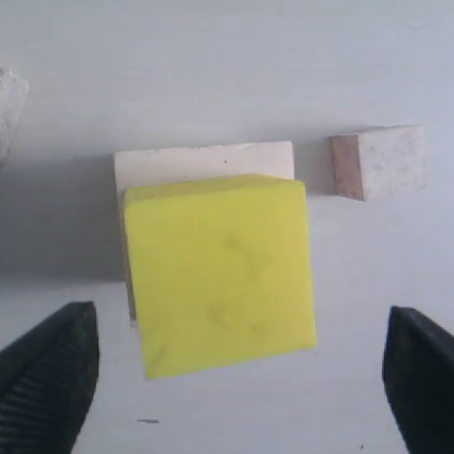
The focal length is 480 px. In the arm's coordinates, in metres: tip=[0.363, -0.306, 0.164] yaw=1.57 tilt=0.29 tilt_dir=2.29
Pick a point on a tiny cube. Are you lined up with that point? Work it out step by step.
Tiny cube: pixel (379, 163)
Going straight down, the gripper lands at: (221, 290)
Offset right in the image ~ 0.109 m
Offset up in the image ~ 0.033 m
Image right, in the arm's axes = (cos(yaw), sin(yaw)) = (cos(1.57), sin(1.57)) = (0.001, 1.000)
Image up, in the arm's axes = (-sin(yaw), cos(yaw)) = (-1.000, 0.001)
Move = offset right * image right + offset up * image up = 0.109 * (0.001, 1.000) + 0.033 * (-1.000, 0.001) = (-0.033, 0.109) m
Goal = tip + move = (0.363, -0.306) + (-0.033, 0.109) = (0.330, -0.197) m
Distance to move = sqrt((-0.033)**2 + 0.109**2) = 0.114 m
Lined up (within 0.02 m)? 0.114 >= 0.02, so no
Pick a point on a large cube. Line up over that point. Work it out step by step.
Large cube: pixel (219, 245)
Going straight down, the gripper lands at: (221, 290)
Offset right in the image ~ -0.001 m
Offset up in the image ~ 0.014 m
Image right, in the arm's axes = (cos(yaw), sin(yaw)) = (cos(1.57), sin(1.57)) = (0.001, 1.000)
Image up, in the arm's axes = (-sin(yaw), cos(yaw)) = (-1.000, 0.001)
Move = offset right * image right + offset up * image up = -0.001 * (0.001, 1.000) + 0.014 * (-1.000, 0.001) = (-0.014, -0.001) m
Goal = tip + move = (0.363, -0.306) + (-0.014, -0.001) = (0.349, -0.307) m
Distance to move = sqrt((-0.014)**2 + (-0.001)**2) = 0.014 m
Already lined up (within 0.02 m)? 0.014 < 0.02, so yes
